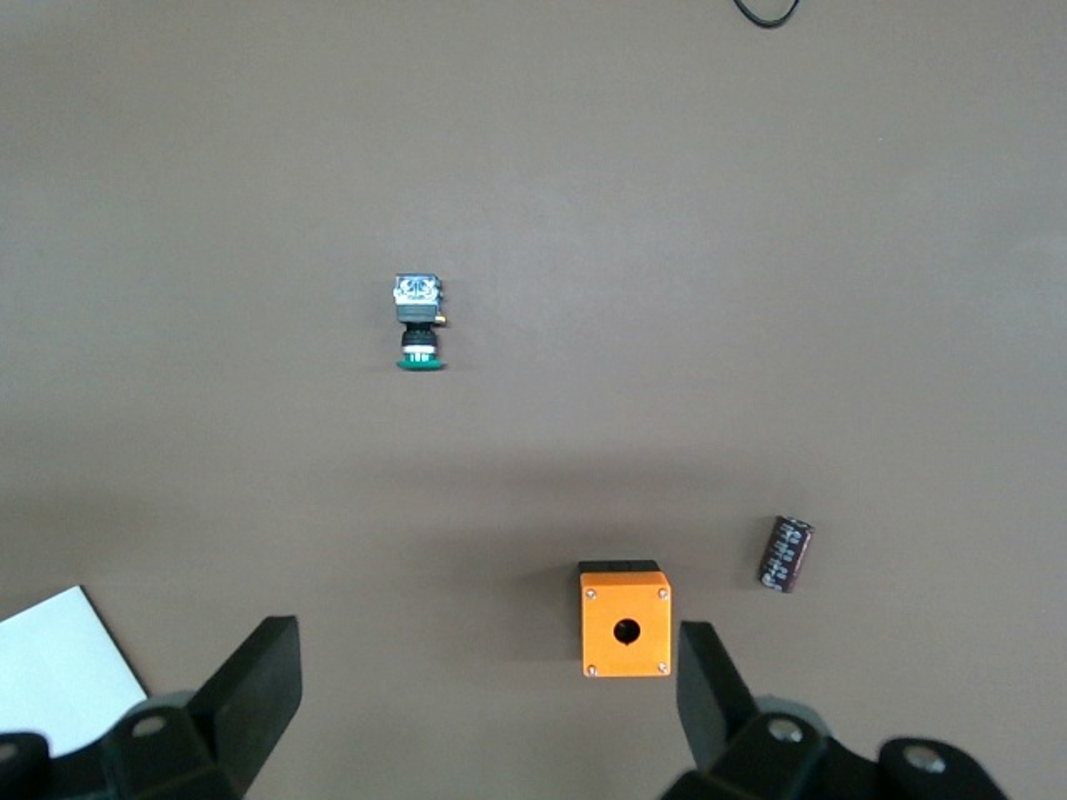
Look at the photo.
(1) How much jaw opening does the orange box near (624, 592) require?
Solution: 7.2 cm
